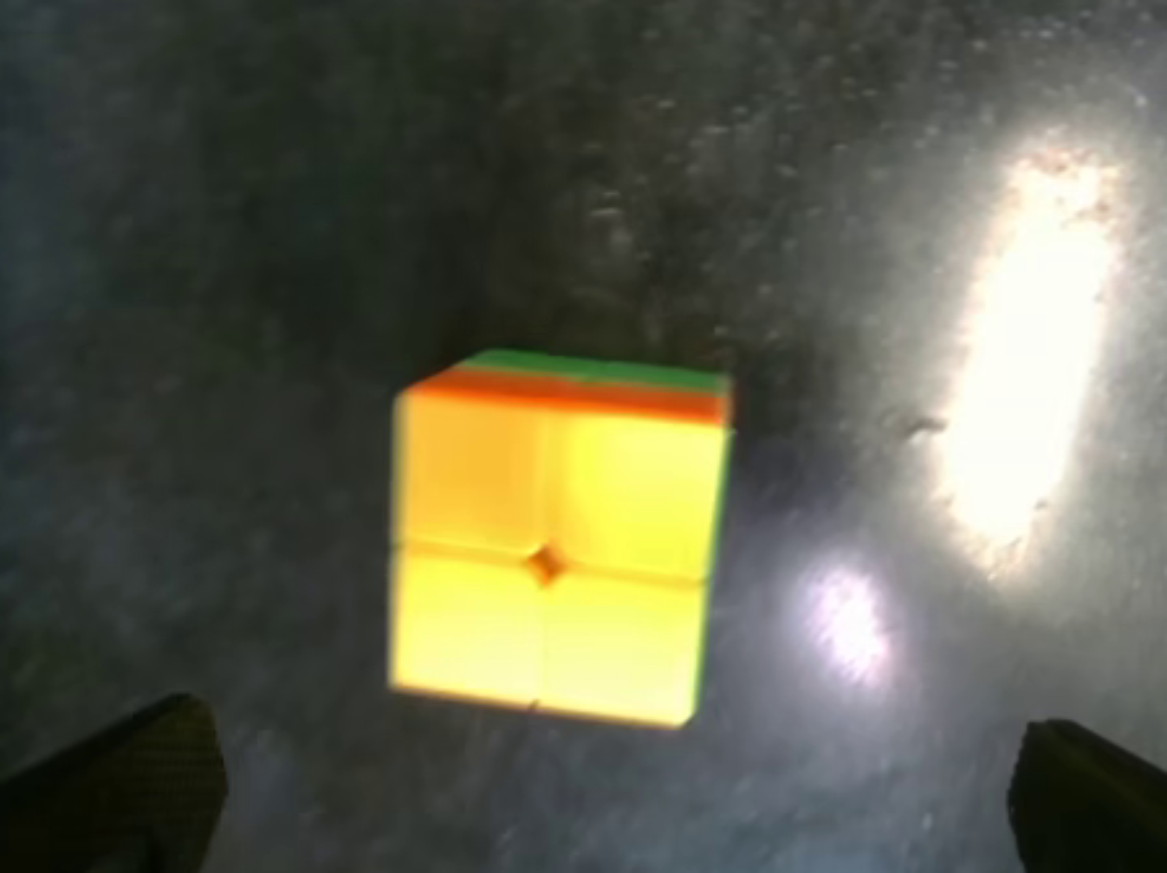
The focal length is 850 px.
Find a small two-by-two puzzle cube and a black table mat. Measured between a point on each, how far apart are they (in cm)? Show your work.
Small two-by-two puzzle cube: at (557, 539), depth ≈ 13.7 cm
Black table mat: at (115, 294), depth ≈ 18.9 cm
Difference in the image plane ≈ 11.4 cm
Depth difference = 18.9 - 13.7 = 5.2 cm
Straight-line distance = √(difference in the image plane² + depth difference²) = √(11.4² + 5.2²) = 12.5 cm
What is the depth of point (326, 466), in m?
0.192
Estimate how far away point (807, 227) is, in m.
0.168
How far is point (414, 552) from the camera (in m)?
0.142
